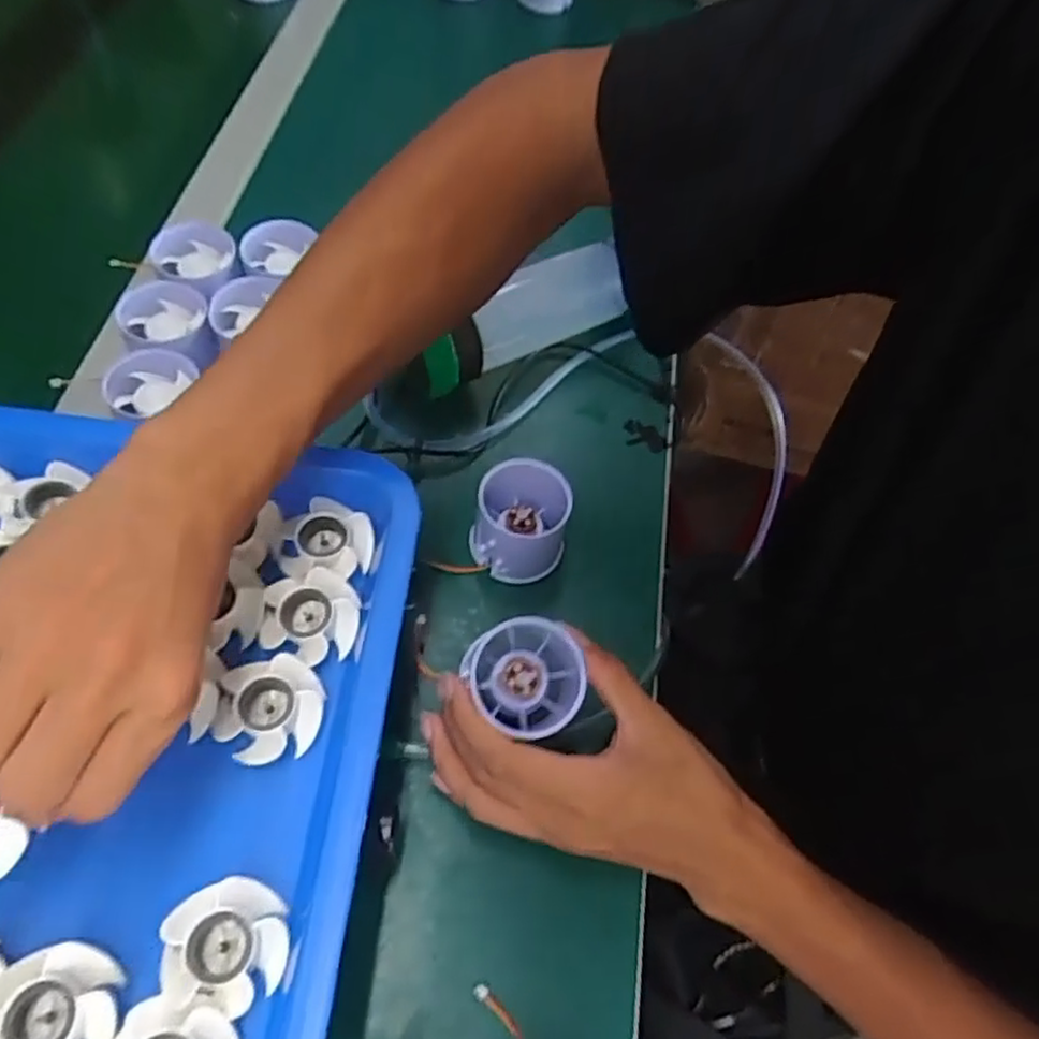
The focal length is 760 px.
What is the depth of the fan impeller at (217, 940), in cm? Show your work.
Edge pixels: (233, 876), (233, 1021)
Actual span ≈ 5.3 cm
Span in the image = 1021 - 876 = 145 px
Distance from the camera = focal length × actual span / span in the image = 760 × 5.3 / 145 = 27.8 cm
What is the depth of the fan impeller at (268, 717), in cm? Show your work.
Edge pixels: (218, 710), (324, 710)
Actual span ≈ 4.5 cm
Span in the image = 324 - 218 = 106 px
Distance from the camera = focal length × actual span / span in the image = 760 × 4.5 / 106 = 32.3 cm
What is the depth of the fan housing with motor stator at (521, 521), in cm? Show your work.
Edge pixels: (520, 458), (520, 585)
Actual span ≈ 7.3 cm
Span in the image = 585 - 458 = 127 px
Distance from the camera = focal length × actual span / span in the image = 760 × 7.3 / 127 = 43.7 cm
